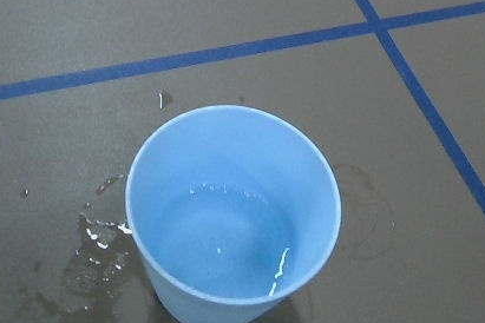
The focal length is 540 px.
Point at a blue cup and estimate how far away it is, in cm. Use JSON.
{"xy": [234, 202], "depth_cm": 25.8}
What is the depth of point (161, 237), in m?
0.248
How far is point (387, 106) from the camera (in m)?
0.333
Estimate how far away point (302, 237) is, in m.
0.227
